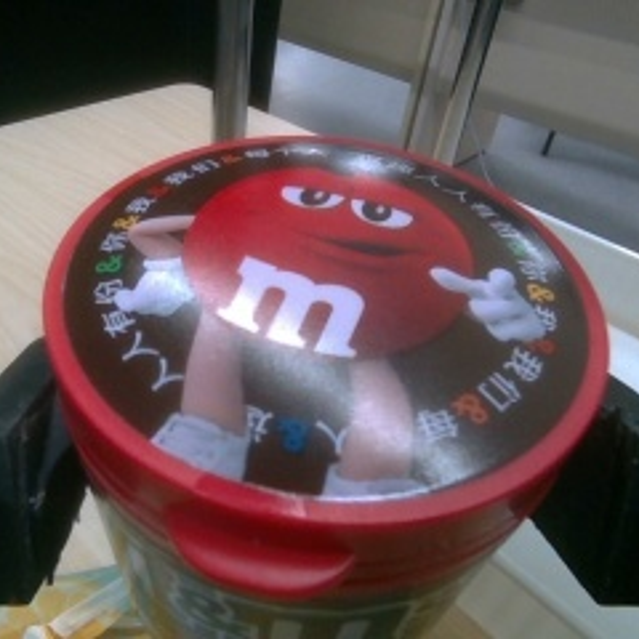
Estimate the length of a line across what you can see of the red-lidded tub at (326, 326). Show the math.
Physical size ≈ 5.7 cm
Edge pixels: (62, 388), (603, 388)
Apparent size = 603 - 62 = 541 px
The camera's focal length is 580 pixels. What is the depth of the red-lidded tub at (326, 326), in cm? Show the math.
Depth = focal length · physical size / apparent size = 580 · 5.7 / 541 = 6.1 cm
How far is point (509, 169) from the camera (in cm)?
219.8
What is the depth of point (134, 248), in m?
0.074
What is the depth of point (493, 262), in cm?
7.5
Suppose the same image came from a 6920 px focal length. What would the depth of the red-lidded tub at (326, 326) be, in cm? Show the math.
Depth = focal length · physical size / apparent size = 6920 · 5.7 / 541 = 72.9 cm
